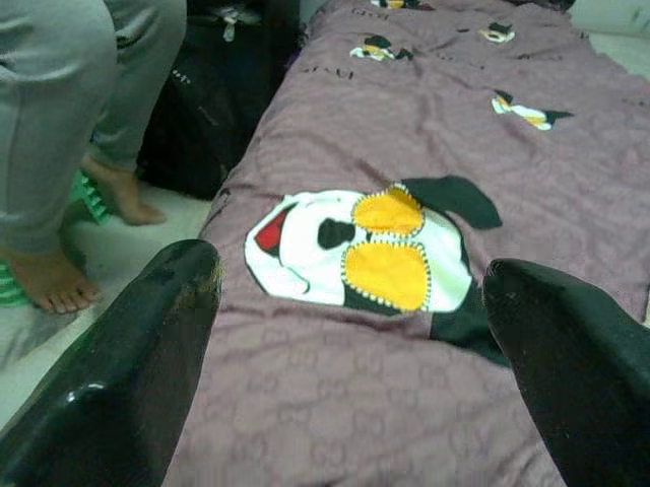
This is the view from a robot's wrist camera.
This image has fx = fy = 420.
1. For this image, determine the depth of the point at (574,409). Give it in centimetres. Tell me briefly.
Depth: 6.8cm.
2. From this vantage point, how far off is the point at (51,298) (centimetres)? Answer in a sentence.
The depth is 78.6cm.
3. Find the distance between the point at (352,97) and the camera. Give it in centimetres. Tell me briefly.
About 59.9cm from the camera.
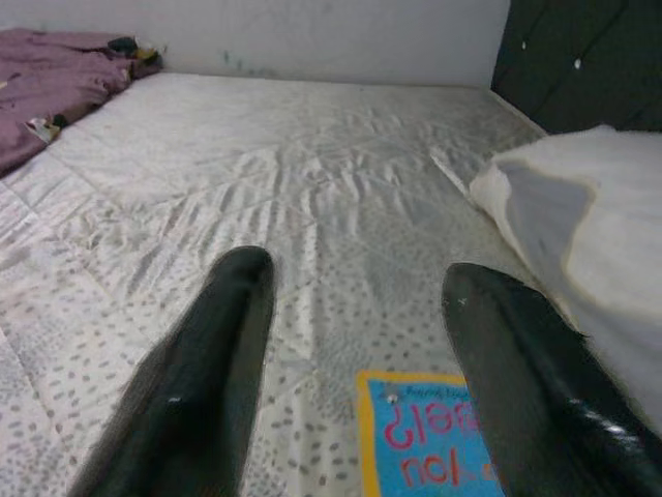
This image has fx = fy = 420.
4. For this image, determine the depth of the point at (369,99). Give it in centimetres. Tell me briefly.
Depth: 119.4cm.
5. From this vantage point, how far off is the point at (353,155) (centimetres)? Answer in a sentence.
The depth is 85.8cm.
6. Find the distance between the point at (318,148) and the camera. Give it in centimetres. Tell me briefly.
About 87.8cm from the camera.
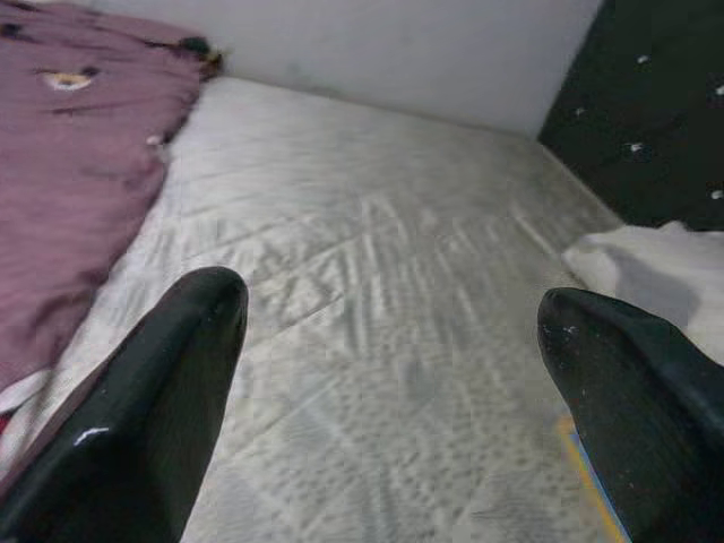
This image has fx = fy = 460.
7. For this image, determine the depth of the point at (425,363). Give it in centimetres. Tell me briefly.
Depth: 61.9cm.
8. From this vantage point, how far off is the point at (248,141) (centimetres)? Answer in a sentence.
The depth is 102.7cm.
9. Find the distance between the point at (534,433) and the camera. Give it in centimetres. Tell me briefly.
About 56.8cm from the camera.
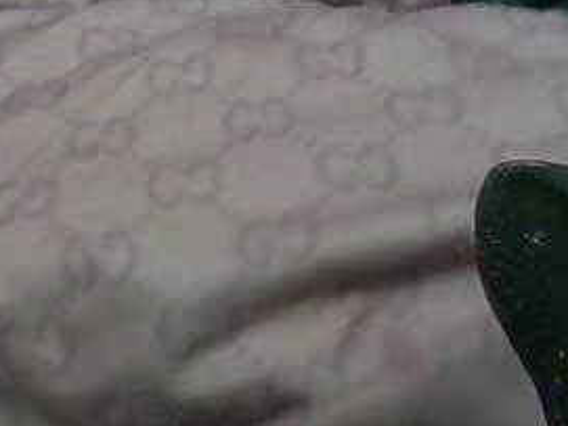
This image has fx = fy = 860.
10. For this image, determine the depth of the point at (242,242). Give it in centimetres. Tell me briefly.
Depth: 17.4cm.
11. From this vantage point, how far off is the point at (556,229) (centimetres)? Answer in a sentence.
The depth is 9.2cm.
12. Find the distance between the point at (68,357) and the camera. Give it in centimetres. Tell me briefly.
About 16.5cm from the camera.
